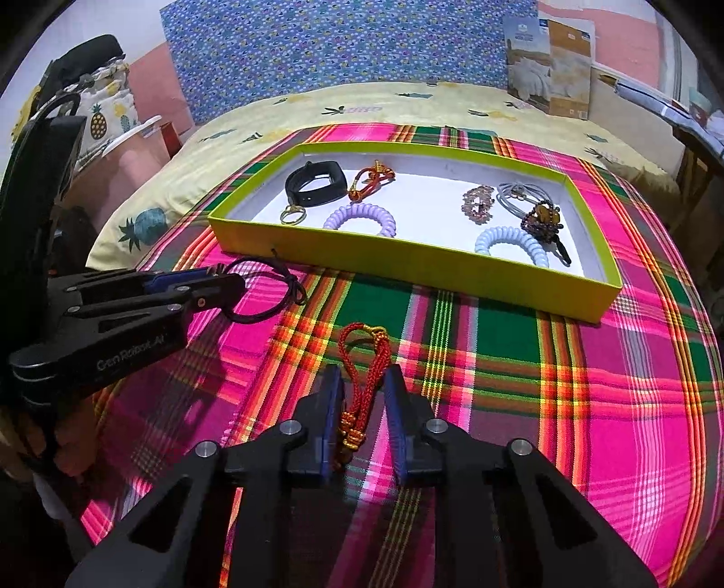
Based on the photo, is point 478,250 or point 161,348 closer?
point 161,348

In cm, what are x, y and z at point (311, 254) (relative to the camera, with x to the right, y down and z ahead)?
(-3.0, -3.0, 16.8)

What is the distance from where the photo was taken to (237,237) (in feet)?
0.59

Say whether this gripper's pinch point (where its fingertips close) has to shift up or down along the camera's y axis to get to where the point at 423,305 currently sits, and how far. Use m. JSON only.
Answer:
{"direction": "up", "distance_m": 0.035}

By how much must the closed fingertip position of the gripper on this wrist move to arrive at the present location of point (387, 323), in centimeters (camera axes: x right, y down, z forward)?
(1.3, -2.6, 1.8)

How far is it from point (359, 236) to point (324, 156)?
17.5 cm

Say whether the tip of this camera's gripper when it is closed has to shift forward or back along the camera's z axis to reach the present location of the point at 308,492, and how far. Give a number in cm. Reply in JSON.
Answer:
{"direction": "back", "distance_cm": 3.4}

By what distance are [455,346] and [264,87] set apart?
1.49 metres

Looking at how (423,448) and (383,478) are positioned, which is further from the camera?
(383,478)

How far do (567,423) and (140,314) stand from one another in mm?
198

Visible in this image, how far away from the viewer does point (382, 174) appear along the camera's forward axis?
9.76 inches

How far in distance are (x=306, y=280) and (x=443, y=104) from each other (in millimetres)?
992

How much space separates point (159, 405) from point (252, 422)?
6.5 cm

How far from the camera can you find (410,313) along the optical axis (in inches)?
5.88

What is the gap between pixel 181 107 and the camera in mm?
952

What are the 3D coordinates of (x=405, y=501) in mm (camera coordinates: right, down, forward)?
(18, 80, 91)

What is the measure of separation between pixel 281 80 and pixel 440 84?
79.1 centimetres

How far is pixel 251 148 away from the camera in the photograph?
1.919 feet

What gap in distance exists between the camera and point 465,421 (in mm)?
110

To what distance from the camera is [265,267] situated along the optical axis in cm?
18.3

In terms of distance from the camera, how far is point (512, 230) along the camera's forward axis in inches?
6.70

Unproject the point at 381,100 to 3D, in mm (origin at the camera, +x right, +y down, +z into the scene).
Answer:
(81, -760, 839)

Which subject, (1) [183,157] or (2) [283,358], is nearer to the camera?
(2) [283,358]

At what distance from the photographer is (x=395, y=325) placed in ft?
0.48

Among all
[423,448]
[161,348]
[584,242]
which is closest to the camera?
[423,448]

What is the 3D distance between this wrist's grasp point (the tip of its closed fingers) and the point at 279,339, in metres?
0.05

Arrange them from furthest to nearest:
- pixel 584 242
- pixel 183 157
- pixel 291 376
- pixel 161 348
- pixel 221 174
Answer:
1. pixel 183 157
2. pixel 221 174
3. pixel 584 242
4. pixel 291 376
5. pixel 161 348
